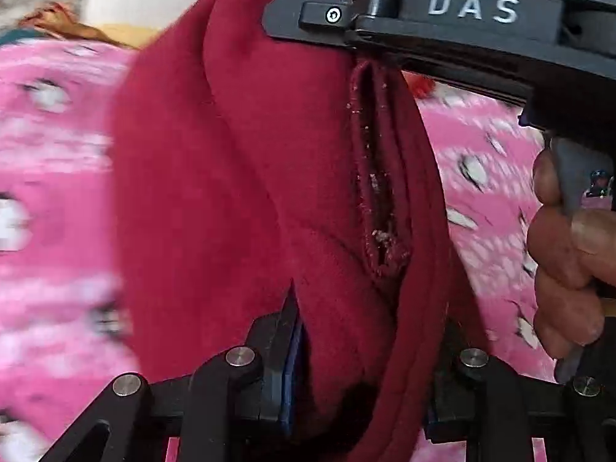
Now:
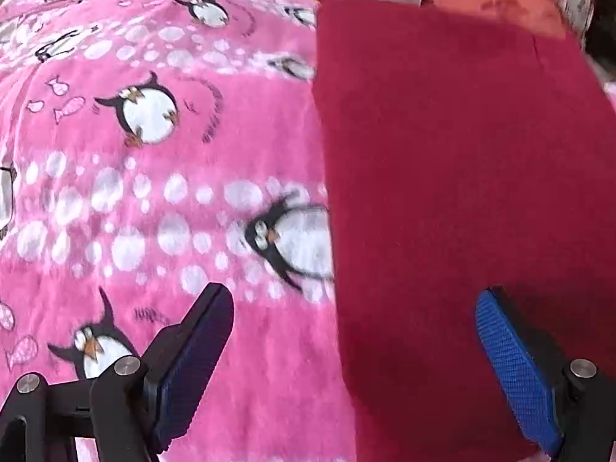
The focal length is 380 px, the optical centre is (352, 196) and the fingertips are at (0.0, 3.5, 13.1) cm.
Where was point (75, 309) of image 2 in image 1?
out of view
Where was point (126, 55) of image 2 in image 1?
out of view
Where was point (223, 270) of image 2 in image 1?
[83, 355]
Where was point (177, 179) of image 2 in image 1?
[35, 281]
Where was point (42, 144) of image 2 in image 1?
out of view
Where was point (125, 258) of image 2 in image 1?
[10, 354]
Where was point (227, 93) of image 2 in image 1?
[65, 194]
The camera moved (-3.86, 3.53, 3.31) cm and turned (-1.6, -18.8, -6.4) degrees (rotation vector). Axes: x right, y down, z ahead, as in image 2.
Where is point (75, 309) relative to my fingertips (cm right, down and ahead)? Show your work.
In image 1: out of view, so can't triangulate
Depth by eye ≈ 13.8 cm
Right of the camera ≈ -13.1 cm
Down from the camera ≈ 5.3 cm
From the fingertips = (right, down, depth) - fingertips = (-13.1, 5.3, 13.8) - (0.0, 3.5, 13.1) = (-13.1, 1.8, 0.7) cm
Would the fingertips close on that exact spot? no
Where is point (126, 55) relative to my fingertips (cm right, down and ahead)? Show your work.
In image 1: out of view, so can't triangulate
Depth by eye ≈ 20.3 cm
Right of the camera ≈ -14.7 cm
Down from the camera ≈ -9.2 cm
From the fingertips = (right, down, depth) - fingertips = (-14.7, -9.2, 20.3) - (0.0, 3.5, 13.1) = (-14.7, -12.7, 7.2) cm
Would the fingertips close on that exact spot? no
